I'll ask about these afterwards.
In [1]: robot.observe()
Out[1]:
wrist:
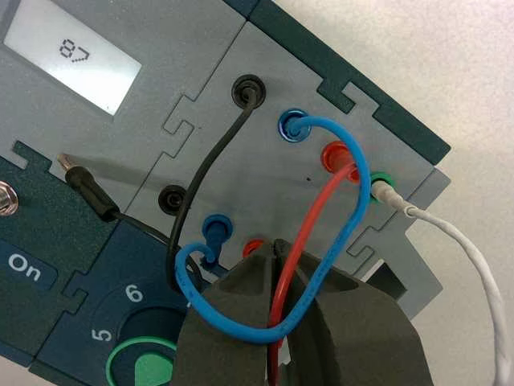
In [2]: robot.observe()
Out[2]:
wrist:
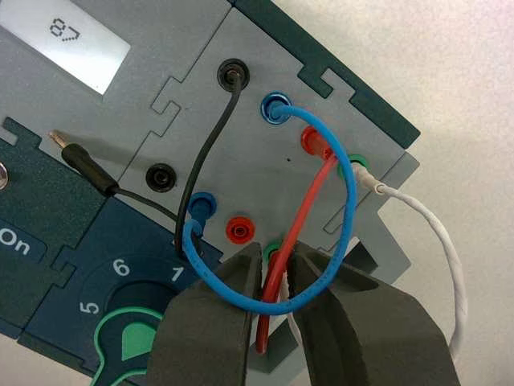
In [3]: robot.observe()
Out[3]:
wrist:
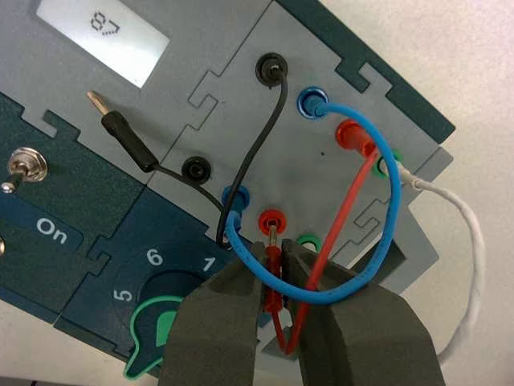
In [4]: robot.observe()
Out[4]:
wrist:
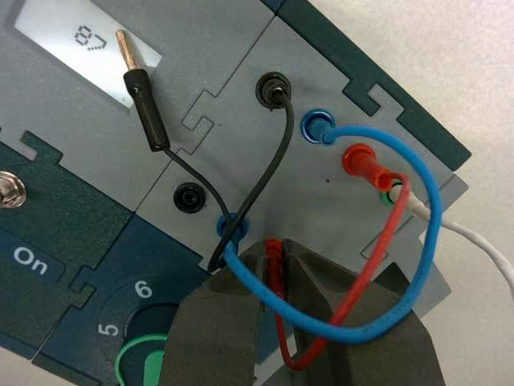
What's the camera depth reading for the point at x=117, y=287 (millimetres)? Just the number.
165
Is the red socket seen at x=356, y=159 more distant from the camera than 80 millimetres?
yes
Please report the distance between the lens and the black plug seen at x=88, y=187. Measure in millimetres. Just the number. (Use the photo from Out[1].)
131
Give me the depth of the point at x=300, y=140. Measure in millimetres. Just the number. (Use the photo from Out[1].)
144
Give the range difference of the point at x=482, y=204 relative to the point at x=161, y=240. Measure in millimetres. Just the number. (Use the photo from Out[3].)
93
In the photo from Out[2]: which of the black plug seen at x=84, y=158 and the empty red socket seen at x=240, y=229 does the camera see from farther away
empty red socket
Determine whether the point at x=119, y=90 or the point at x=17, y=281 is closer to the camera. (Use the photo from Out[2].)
point at x=119, y=90
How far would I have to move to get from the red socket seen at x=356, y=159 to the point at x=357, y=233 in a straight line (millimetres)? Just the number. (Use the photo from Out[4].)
37
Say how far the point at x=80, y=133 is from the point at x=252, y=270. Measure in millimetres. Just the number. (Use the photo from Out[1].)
97
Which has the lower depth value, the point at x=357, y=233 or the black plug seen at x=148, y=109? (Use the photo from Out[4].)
black plug seen at x=148, y=109
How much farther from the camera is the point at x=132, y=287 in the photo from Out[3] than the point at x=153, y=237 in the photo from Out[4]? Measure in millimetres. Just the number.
32
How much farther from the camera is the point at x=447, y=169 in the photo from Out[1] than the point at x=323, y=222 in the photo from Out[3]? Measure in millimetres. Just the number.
65
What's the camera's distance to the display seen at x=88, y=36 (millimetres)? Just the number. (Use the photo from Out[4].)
126
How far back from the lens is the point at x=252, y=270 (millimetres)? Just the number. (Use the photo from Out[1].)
104
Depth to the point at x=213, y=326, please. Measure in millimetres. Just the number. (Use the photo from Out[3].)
72
